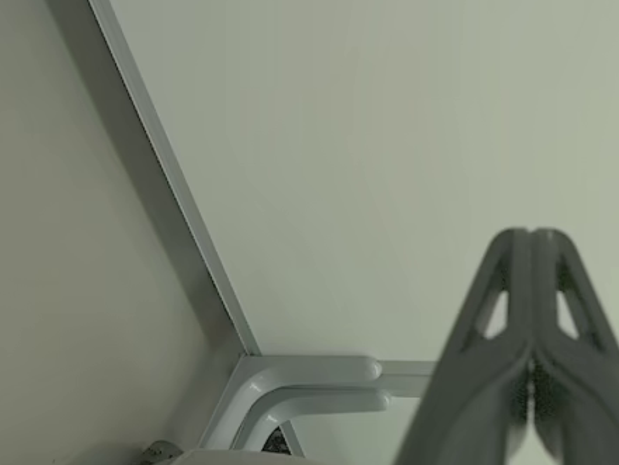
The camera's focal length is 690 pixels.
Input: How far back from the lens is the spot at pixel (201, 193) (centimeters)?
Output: about 87cm
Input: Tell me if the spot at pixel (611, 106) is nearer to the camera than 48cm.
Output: no
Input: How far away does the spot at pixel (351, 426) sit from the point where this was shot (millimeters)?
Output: about 1003mm
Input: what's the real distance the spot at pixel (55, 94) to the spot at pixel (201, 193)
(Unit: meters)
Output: about 0.18m
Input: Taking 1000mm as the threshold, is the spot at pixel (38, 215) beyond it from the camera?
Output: no
